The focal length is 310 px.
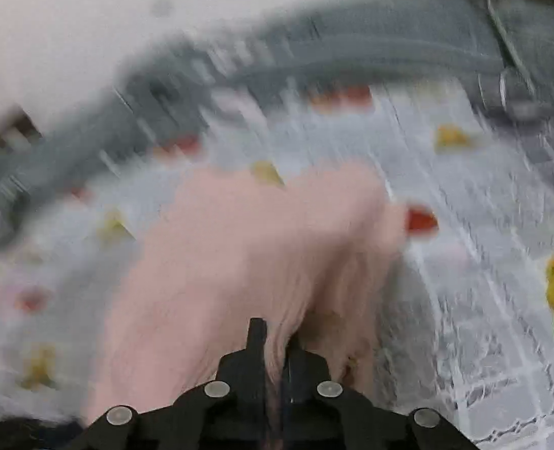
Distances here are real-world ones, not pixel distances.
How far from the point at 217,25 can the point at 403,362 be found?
2.868 ft

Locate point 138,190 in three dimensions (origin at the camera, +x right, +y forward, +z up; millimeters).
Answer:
(-212, 448, 55)

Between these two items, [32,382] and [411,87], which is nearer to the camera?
[32,382]

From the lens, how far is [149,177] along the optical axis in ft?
1.48

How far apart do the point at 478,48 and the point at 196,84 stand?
1.492 feet

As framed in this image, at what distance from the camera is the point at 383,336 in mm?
161

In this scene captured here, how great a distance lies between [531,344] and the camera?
0.12 m

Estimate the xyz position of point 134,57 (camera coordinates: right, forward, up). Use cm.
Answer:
(-44.0, 80.9, 53.5)

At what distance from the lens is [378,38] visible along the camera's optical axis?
0.38 metres

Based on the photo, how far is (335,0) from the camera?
62.0 centimetres

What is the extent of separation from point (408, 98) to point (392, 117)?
0.04m

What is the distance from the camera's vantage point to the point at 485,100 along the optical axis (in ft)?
1.05

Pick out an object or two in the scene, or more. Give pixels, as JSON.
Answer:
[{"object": "garment", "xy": [247, 269]}]

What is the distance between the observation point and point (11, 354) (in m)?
0.26

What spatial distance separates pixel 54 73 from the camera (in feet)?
2.79

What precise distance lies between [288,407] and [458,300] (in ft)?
0.45

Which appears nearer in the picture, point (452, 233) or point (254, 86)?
point (452, 233)

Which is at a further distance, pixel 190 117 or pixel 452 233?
pixel 190 117
